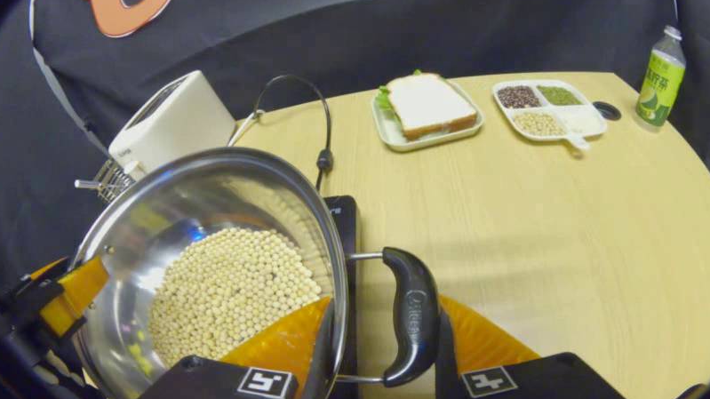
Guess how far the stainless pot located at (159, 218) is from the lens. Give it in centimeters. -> 24.0 centimeters.
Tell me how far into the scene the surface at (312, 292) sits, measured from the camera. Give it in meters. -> 0.192 meters.
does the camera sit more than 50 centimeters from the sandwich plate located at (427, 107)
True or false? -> False.
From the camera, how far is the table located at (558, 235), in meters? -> 0.246 meters.
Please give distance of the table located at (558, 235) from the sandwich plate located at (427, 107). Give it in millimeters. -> 255 millimeters.
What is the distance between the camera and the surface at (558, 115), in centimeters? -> 32.6 centimeters.
